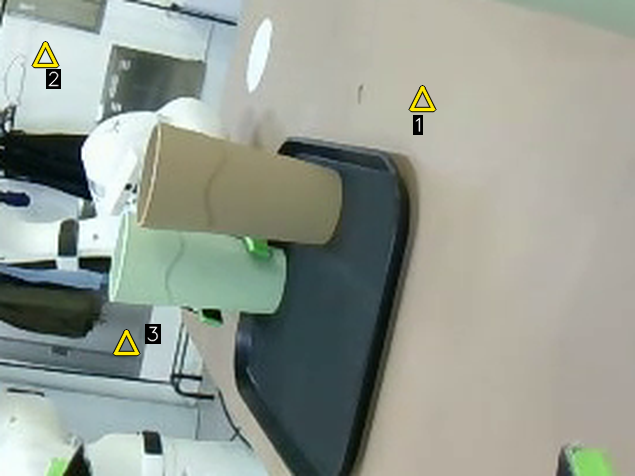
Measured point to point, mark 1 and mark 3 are four hundred twenty-two centimetres apart.
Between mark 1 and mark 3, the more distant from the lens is mark 3.
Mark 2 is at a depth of four hundred twenty-two centimetres.
